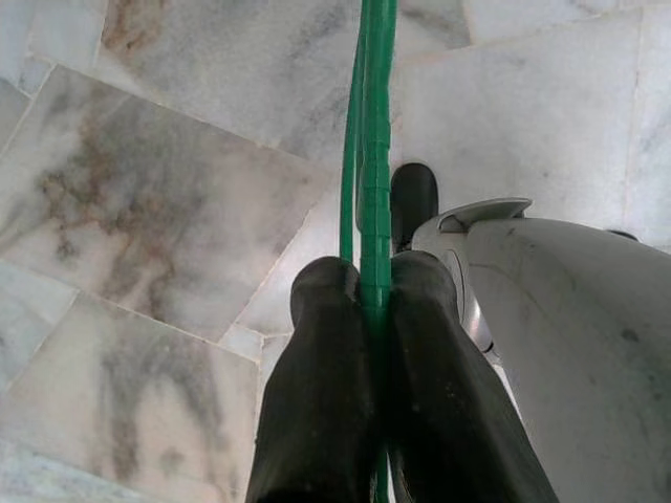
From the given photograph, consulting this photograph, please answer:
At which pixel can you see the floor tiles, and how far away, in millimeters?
[135,190], 637 millimeters

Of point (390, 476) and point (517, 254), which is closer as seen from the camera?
point (390, 476)

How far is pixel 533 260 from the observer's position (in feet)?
0.62

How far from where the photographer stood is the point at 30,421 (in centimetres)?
72.2

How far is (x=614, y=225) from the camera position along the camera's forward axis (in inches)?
23.13

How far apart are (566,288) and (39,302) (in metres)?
0.79

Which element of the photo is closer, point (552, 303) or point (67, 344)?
point (552, 303)

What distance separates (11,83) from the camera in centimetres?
61.8

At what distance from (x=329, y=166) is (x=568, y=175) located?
1.092ft

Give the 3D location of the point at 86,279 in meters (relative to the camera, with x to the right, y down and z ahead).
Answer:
(-0.408, 0.036, 0.669)

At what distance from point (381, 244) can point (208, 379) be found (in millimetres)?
677

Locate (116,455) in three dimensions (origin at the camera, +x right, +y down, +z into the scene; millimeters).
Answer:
(-387, 344, 723)

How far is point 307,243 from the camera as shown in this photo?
24.79 inches

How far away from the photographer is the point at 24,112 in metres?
0.62

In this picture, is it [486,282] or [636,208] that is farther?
[636,208]

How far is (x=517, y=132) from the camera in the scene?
0.57 metres

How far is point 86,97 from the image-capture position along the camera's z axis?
24.21 inches

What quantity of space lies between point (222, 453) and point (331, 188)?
1.577 feet
